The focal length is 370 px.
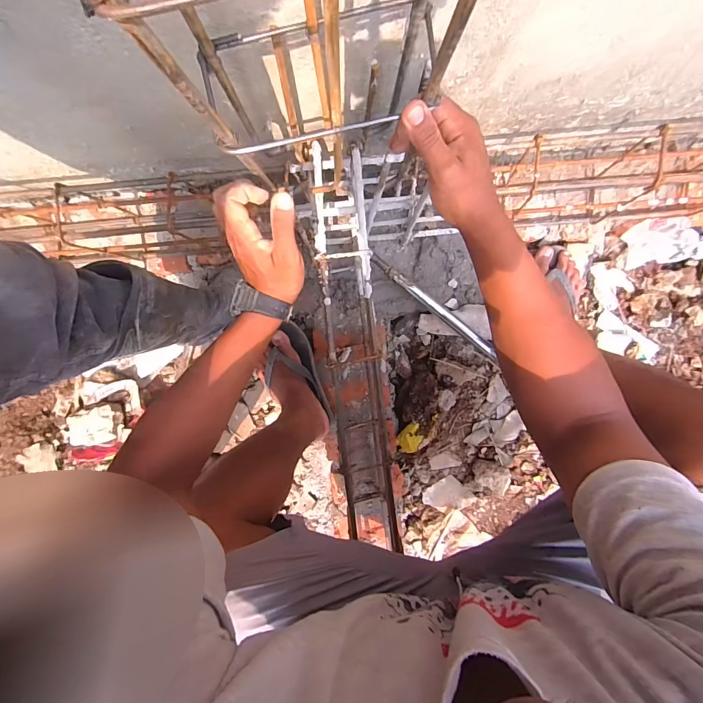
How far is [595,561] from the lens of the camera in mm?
287

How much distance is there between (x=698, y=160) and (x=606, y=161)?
0.182 m

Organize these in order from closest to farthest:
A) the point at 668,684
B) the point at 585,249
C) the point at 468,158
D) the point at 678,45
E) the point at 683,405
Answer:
1. the point at 668,684
2. the point at 468,158
3. the point at 683,405
4. the point at 678,45
5. the point at 585,249

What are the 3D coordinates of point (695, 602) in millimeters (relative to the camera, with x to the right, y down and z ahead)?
(201, 147, 217)

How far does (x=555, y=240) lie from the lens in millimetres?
764

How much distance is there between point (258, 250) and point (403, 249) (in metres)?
0.438

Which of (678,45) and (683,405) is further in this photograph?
(678,45)

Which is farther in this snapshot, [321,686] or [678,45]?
[678,45]

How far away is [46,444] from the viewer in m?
0.762

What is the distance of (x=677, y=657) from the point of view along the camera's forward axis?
20.1cm

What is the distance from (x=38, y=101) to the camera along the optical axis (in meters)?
0.434

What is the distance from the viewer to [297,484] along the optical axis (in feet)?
2.873

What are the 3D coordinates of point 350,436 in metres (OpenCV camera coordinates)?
(-0.002, 0.188, 0.820)

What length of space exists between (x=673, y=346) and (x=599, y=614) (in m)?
0.714

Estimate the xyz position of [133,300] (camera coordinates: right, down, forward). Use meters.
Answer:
(-0.270, -0.062, 0.458)

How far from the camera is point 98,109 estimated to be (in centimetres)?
45.6

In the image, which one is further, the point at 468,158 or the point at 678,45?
the point at 678,45

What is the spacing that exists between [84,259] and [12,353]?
0.567 m

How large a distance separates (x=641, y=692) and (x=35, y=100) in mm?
744

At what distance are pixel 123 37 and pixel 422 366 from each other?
73.1cm

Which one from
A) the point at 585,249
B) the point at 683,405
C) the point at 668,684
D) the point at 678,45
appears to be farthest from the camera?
the point at 585,249

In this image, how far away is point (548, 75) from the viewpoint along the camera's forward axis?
471mm

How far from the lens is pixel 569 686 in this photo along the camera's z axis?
211 millimetres
